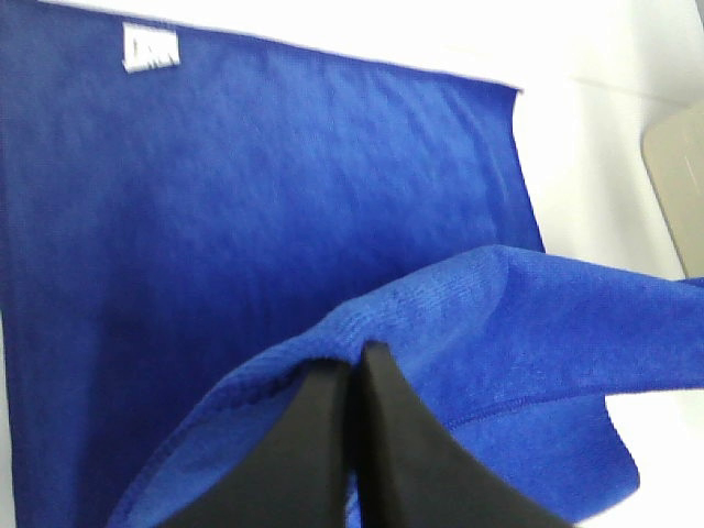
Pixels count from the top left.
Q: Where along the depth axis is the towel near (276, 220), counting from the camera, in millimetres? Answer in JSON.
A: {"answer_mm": 286}
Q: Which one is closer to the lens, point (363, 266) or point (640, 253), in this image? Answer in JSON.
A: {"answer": "point (363, 266)"}
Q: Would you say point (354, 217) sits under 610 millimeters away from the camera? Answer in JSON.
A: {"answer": true}
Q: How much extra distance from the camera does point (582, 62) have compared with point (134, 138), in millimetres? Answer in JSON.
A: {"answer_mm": 236}
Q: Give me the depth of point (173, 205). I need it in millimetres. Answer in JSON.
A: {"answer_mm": 260}
